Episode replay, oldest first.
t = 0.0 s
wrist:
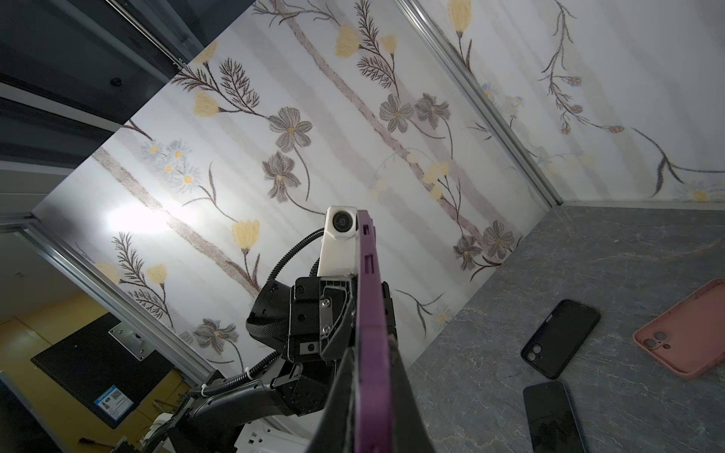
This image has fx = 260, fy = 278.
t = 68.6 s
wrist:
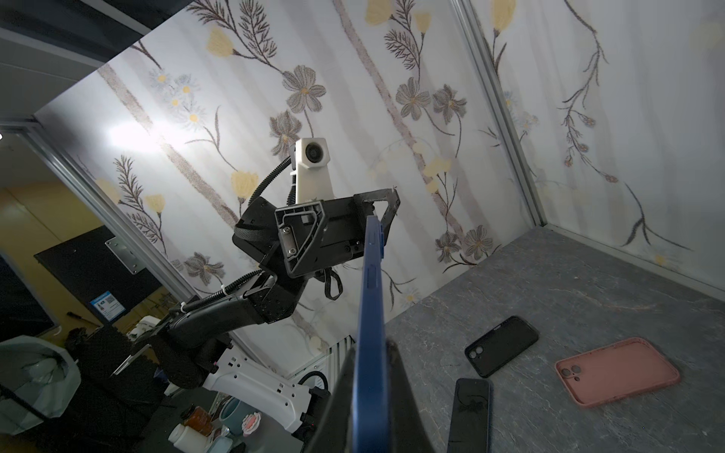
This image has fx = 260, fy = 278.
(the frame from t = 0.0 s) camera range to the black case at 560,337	48.4cm
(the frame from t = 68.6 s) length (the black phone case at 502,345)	15.5cm
